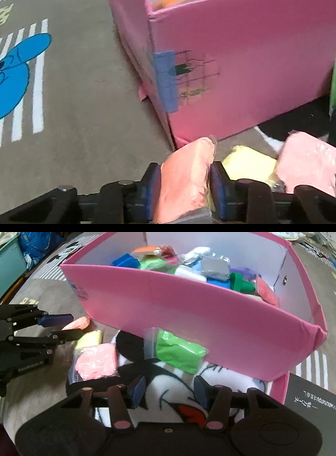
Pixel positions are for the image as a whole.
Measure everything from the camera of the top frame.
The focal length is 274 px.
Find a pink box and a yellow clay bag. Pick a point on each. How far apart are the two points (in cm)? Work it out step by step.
Pink box: pixel (278, 65), depth ≈ 17.2 cm
Yellow clay bag: pixel (250, 165), depth ≈ 16.9 cm
Offset across the image ≈ 6.8 cm
Depth offset = 17.2 − 16.9 = 0.3 cm
Distance = √(offset across the image² + depth offset²) = √(6.8² + 0.3²) = 6.8 cm
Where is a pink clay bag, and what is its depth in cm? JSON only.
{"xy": [309, 169], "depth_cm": 15.5}
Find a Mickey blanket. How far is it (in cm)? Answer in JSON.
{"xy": [4, 94], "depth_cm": 27.1}
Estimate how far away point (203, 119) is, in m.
0.18
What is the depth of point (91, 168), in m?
0.19
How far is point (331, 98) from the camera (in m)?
0.20
